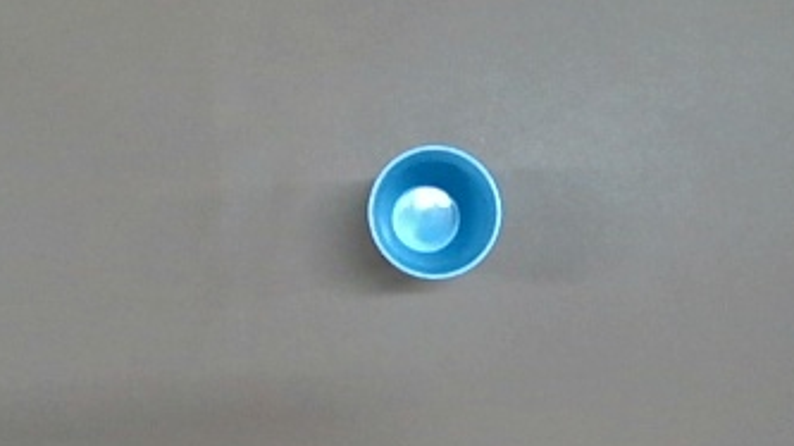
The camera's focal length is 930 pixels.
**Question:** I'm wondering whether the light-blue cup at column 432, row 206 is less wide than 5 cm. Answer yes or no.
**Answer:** no

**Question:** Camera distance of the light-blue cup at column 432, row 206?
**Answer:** 62.6 cm

